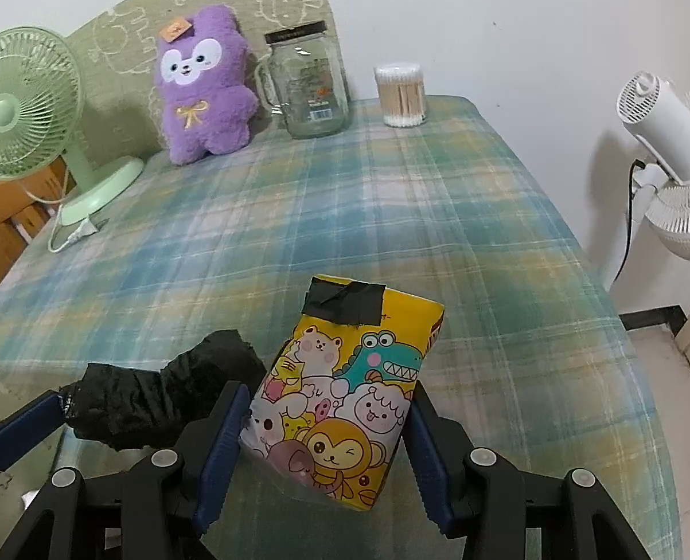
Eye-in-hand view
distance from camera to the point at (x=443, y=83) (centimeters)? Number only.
45.1
